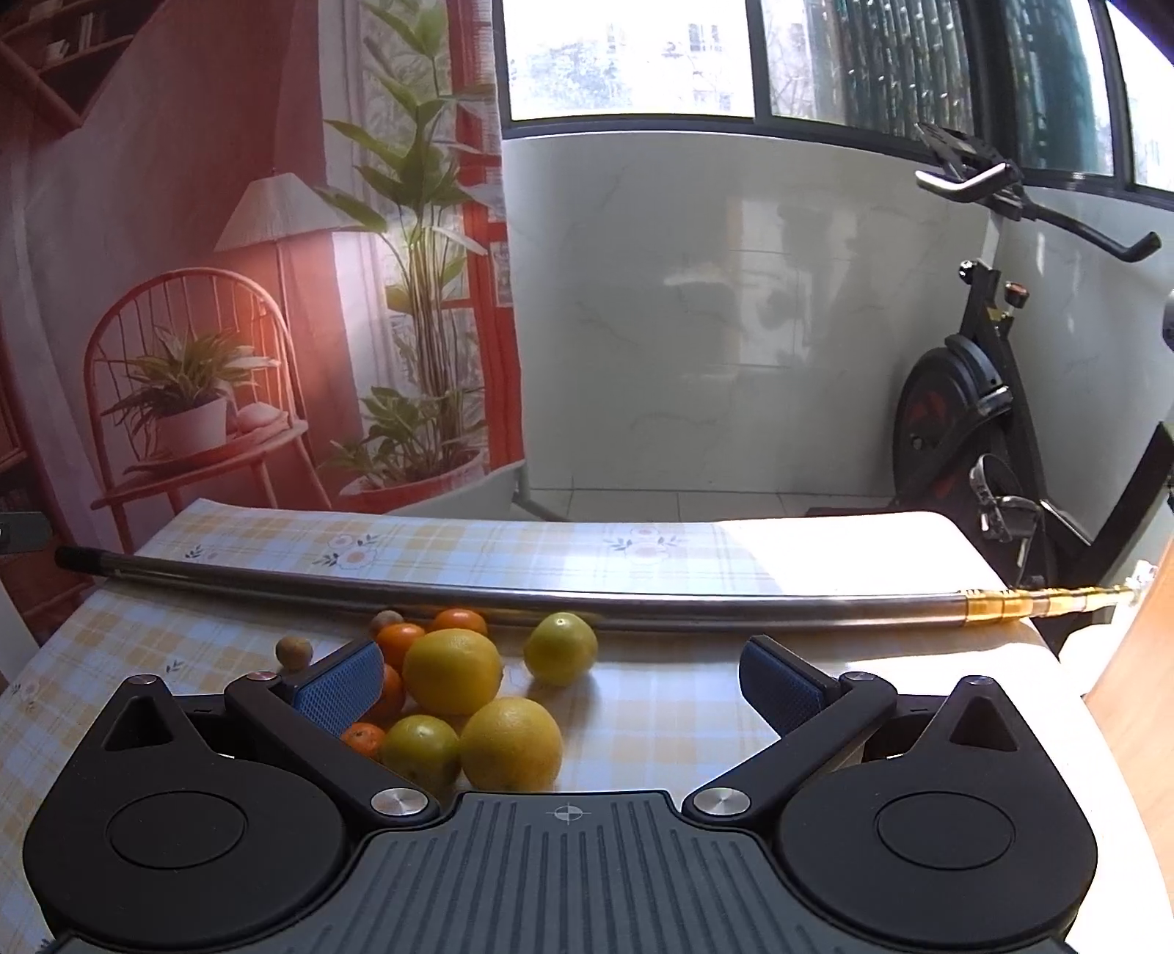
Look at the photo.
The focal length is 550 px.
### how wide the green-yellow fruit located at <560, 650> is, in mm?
I'd estimate 47 millimeters.

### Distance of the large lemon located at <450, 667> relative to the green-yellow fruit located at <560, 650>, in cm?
Around 6.8 centimeters.

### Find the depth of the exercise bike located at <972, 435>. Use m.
I'd say 0.852 meters.

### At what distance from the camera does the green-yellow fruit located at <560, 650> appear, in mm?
Roughly 329 millimeters.

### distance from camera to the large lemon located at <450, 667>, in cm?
30.8 centimeters.

